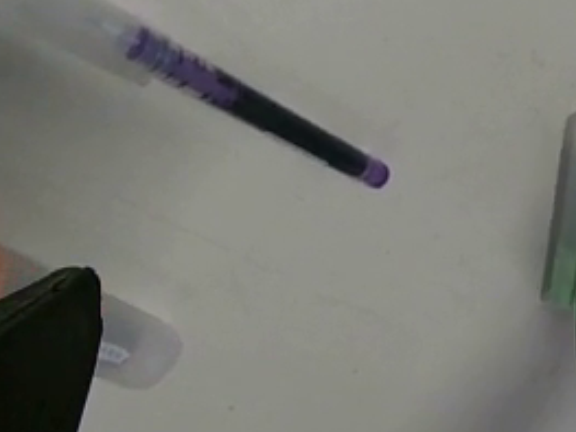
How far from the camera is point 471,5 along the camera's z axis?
271 mm

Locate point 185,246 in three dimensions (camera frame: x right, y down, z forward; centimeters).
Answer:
(-3.1, 0.9, 26.5)

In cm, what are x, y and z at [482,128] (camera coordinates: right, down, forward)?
(7.2, -3.2, 31.2)

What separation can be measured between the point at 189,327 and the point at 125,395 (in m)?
0.031

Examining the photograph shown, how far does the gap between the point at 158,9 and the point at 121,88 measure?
0.022 m

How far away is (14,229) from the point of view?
229mm

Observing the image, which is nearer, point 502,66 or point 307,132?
point 307,132

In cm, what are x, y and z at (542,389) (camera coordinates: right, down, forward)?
(14.6, 9.9, 48.5)

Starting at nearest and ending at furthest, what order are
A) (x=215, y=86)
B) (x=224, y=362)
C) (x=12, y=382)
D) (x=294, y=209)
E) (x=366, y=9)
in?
(x=12, y=382)
(x=215, y=86)
(x=366, y=9)
(x=294, y=209)
(x=224, y=362)

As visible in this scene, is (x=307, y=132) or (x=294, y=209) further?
(x=294, y=209)

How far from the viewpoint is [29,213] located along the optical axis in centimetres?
22.9

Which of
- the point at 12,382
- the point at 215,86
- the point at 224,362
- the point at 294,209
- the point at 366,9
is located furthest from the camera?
the point at 224,362

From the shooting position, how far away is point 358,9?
0.809 feet

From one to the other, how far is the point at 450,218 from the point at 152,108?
0.482 feet

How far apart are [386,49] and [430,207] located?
0.081m

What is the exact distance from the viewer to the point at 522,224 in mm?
367

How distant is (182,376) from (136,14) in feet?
0.457

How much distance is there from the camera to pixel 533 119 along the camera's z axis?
0.326m

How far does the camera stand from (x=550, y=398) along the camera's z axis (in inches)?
19.72

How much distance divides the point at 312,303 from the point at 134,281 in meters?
0.078

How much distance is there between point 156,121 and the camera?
23.2cm

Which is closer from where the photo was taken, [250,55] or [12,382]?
[12,382]

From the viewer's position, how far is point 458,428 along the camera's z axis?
1.492ft
